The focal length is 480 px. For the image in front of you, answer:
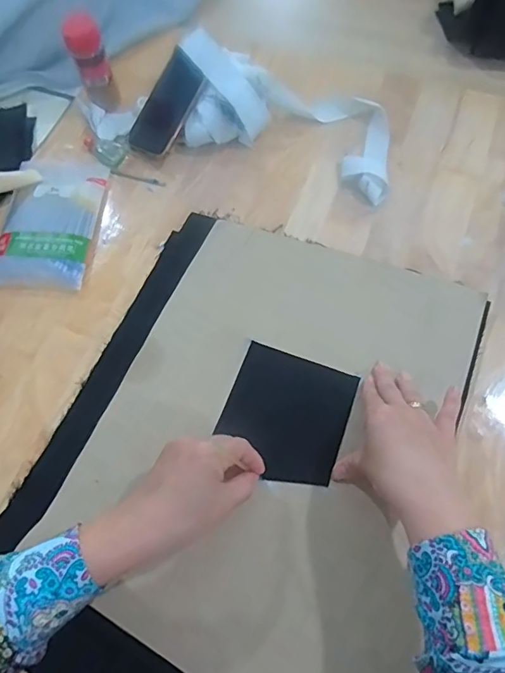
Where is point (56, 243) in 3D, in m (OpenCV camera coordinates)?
(-0.223, -0.106, 0.542)

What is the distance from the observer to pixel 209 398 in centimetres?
46.9

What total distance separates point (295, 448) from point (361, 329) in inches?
5.50

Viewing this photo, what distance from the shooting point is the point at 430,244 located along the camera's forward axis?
53.4 cm

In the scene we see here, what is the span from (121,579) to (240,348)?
9.18 inches

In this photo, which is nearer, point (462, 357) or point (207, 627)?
point (207, 627)

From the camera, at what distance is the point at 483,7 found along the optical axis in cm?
61.5

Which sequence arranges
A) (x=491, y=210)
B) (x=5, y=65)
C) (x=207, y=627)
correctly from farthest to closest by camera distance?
(x=5, y=65) > (x=491, y=210) > (x=207, y=627)

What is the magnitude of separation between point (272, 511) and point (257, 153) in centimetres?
42.1

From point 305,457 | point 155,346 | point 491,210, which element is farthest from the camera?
point 491,210

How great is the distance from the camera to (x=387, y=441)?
0.365 metres

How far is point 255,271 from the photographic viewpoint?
515 millimetres

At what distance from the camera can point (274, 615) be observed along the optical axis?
39.4 centimetres

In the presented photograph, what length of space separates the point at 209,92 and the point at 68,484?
18.33 inches

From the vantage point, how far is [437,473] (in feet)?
1.124

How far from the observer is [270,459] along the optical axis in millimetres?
445

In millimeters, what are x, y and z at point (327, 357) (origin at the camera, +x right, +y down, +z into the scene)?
(76, 21, 480)

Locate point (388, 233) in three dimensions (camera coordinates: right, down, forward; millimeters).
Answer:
(155, -117, 543)

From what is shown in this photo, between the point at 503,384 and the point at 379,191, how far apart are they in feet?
0.824

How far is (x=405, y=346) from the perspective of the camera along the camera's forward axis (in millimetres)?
481

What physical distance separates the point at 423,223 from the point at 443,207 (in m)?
0.036

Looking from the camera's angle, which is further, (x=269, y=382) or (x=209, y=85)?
(x=209, y=85)

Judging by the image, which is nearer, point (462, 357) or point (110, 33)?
point (462, 357)
